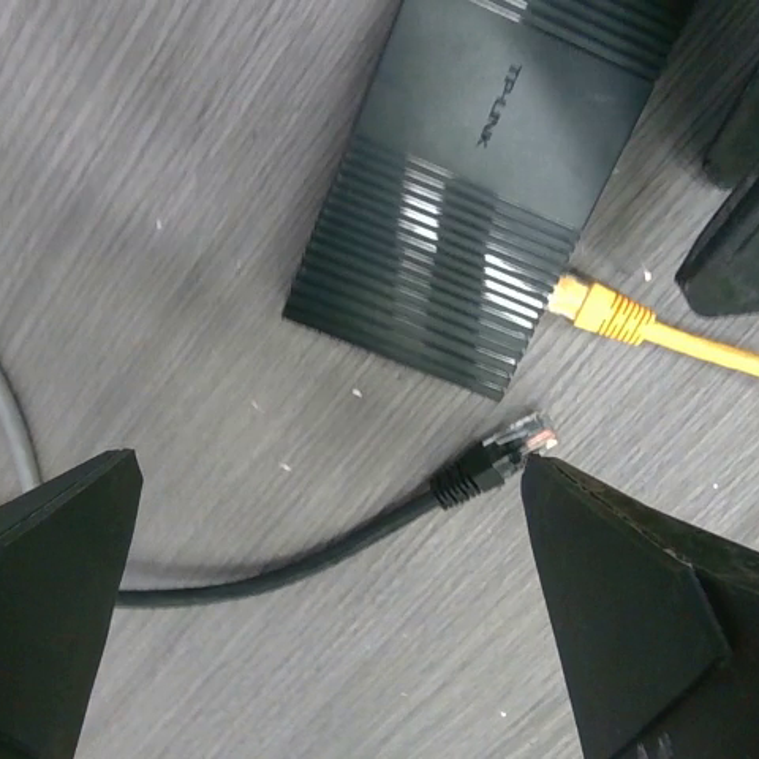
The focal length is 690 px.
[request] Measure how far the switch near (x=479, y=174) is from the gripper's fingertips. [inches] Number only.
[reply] 3.3
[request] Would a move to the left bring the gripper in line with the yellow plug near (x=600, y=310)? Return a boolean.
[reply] false
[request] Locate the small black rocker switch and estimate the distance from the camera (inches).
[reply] not in the image
